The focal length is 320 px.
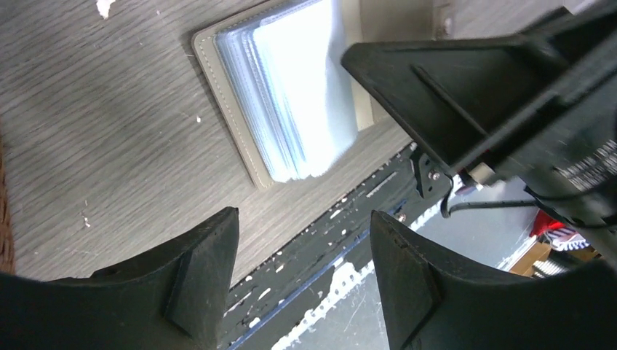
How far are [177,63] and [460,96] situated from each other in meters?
0.14

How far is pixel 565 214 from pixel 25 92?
264 mm

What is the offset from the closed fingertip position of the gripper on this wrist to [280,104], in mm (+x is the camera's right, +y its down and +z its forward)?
(-13, -57, 20)

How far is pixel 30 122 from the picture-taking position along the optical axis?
13.1cm

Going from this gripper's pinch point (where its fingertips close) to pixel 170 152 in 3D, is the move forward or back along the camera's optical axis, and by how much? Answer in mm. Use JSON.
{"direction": "forward", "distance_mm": 20}

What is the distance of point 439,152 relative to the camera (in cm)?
15.3

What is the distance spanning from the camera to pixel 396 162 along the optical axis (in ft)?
0.95

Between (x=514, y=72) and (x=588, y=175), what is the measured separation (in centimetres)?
6.3

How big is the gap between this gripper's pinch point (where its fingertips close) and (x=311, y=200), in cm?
10.0

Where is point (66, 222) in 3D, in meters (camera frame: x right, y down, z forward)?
(-0.122, 0.023, 0.157)

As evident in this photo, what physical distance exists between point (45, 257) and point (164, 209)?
0.198 feet

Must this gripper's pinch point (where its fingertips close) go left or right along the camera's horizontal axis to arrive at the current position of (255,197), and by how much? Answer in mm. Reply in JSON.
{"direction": "left", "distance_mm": 34}

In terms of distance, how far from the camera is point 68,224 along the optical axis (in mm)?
158

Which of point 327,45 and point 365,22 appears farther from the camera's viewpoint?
point 365,22

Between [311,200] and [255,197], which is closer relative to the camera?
[255,197]

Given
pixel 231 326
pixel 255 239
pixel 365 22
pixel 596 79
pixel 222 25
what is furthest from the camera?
pixel 231 326

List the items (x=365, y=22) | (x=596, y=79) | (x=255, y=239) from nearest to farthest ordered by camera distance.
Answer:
(x=596, y=79), (x=365, y=22), (x=255, y=239)

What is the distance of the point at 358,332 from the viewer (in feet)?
1.35

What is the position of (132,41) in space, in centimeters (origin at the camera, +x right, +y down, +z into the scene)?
(-7.7, -6.0, 13.7)

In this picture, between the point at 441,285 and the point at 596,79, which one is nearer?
the point at 441,285

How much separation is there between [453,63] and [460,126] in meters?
0.03

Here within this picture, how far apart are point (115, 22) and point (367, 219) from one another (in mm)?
246

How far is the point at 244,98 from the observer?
173 millimetres

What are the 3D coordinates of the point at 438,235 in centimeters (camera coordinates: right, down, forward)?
(16.9, 7.5, 40.8)

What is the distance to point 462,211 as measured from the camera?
16.37 inches

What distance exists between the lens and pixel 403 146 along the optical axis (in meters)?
0.28

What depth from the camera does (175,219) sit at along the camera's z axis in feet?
0.62
